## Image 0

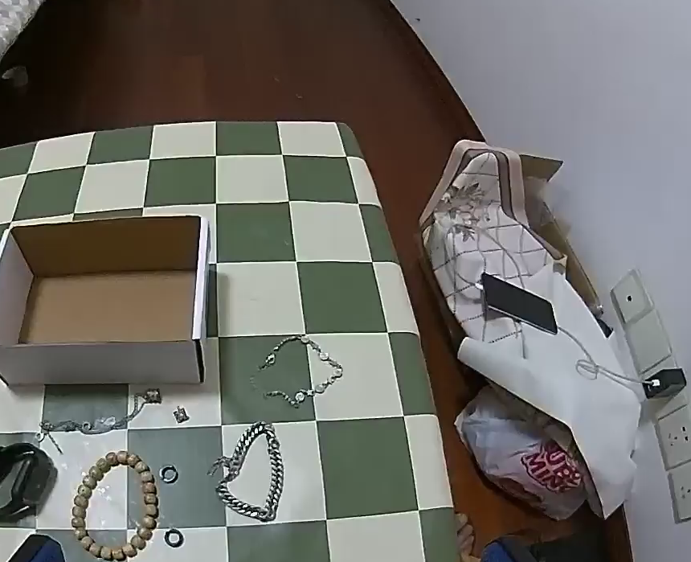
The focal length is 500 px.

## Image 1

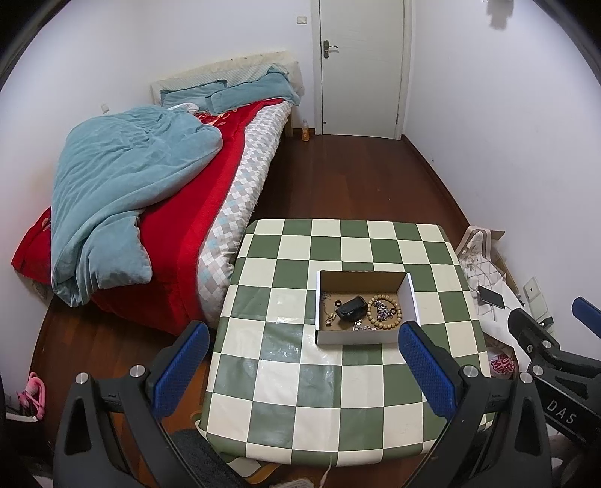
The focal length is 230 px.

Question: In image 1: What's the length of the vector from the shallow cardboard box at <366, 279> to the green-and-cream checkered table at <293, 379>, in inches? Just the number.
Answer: 8.8

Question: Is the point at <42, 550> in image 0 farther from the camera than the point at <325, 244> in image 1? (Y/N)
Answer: N

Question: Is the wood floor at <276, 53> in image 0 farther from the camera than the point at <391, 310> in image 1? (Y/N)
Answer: Y

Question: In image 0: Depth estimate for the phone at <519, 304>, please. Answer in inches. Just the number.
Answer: 31.1

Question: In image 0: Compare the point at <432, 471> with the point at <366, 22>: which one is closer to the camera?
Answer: point at <432, 471>

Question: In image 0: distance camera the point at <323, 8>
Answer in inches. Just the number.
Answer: 71.6

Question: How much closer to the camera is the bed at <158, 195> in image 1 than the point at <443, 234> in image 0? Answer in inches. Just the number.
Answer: 10.8

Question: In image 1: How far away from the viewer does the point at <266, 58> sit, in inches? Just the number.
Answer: 57.2

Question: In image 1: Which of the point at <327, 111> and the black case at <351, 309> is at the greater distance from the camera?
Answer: point at <327, 111>

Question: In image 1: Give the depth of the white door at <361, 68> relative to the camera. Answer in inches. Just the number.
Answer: 59.7

